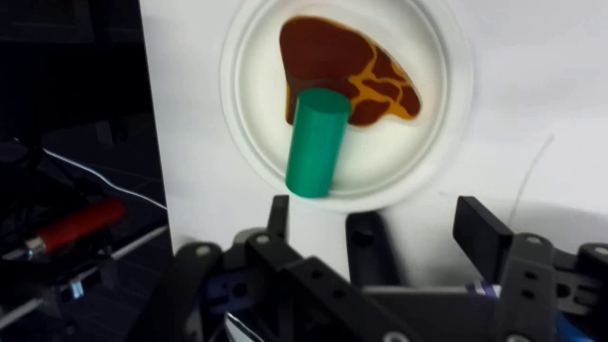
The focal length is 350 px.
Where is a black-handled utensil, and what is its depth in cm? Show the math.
Pixel: (367, 246)
Opposite edges: (347, 253), (391, 247)
Size in the image = √((391 - 347)² + (253 - 247)²) = 44 px
Real size ≈ 2.8 cm
Depth = focal length × real size / size in the image = 350 × 2.8 / 44 = 22.3 cm
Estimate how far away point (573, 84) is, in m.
0.179
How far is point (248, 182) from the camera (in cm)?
26.7
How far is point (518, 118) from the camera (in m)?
0.192
